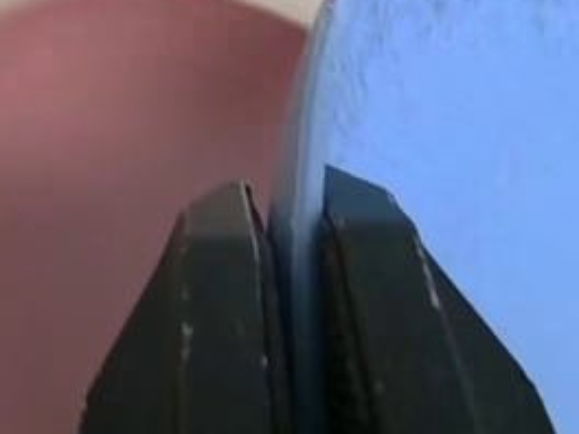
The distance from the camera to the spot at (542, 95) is 0.163 m.
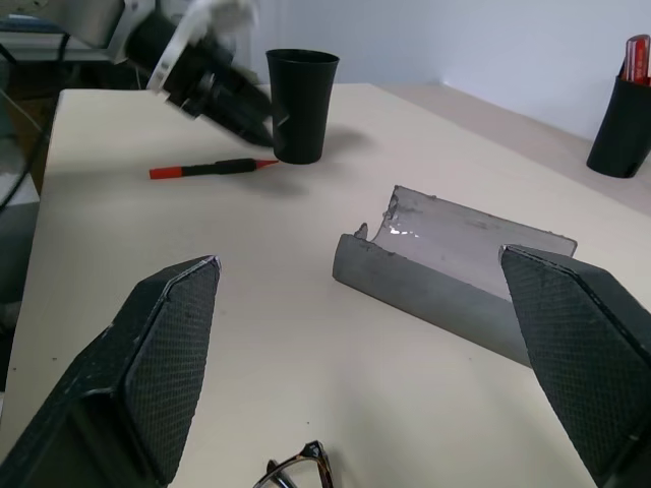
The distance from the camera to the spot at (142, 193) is 0.385 m.
